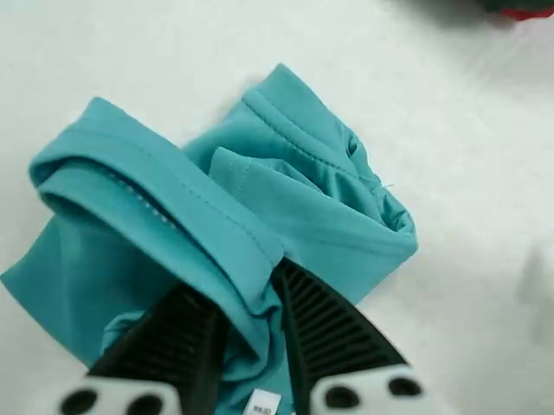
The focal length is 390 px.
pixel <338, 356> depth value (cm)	8.5
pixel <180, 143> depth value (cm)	21.1
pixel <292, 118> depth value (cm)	17.9
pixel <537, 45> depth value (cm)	19.8
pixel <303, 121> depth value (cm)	17.8
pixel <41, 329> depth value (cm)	22.0
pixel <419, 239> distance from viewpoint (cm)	20.4
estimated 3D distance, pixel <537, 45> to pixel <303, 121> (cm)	13.0
